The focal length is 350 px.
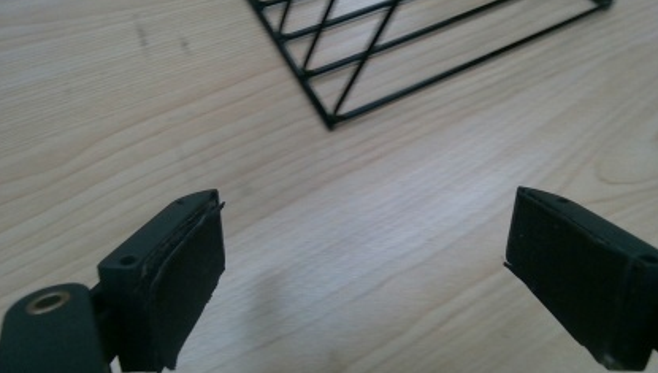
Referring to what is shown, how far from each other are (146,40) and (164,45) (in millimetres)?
11

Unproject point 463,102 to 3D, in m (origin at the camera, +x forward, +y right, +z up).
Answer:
(0.174, 0.069, 0.043)

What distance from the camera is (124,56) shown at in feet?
0.618

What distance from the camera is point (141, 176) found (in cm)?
15.6

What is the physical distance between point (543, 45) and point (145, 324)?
228 mm

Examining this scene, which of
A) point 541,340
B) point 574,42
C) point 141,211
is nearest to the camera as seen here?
point 541,340

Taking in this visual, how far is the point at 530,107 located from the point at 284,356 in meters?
0.163

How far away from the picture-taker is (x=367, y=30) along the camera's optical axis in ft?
0.646

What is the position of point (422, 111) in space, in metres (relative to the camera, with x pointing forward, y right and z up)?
(0.172, 0.047, 0.037)

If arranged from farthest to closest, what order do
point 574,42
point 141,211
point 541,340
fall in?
1. point 574,42
2. point 141,211
3. point 541,340

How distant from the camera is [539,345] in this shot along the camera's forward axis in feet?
0.412

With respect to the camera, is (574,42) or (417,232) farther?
(574,42)

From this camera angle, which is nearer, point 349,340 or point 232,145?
point 349,340

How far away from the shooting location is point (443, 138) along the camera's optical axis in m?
0.165

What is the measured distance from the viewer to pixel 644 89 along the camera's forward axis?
0.178m

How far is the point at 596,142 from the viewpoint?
0.537ft

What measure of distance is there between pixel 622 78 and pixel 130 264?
23.7 cm

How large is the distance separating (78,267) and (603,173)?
0.759 ft

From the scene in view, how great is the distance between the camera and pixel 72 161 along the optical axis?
0.160 m

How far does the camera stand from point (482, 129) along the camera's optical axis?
16.7 cm

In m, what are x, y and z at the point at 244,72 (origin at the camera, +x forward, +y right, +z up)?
(0.183, -0.045, 0.061)

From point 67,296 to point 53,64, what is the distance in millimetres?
181

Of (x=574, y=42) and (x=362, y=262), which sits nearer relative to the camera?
(x=362, y=262)
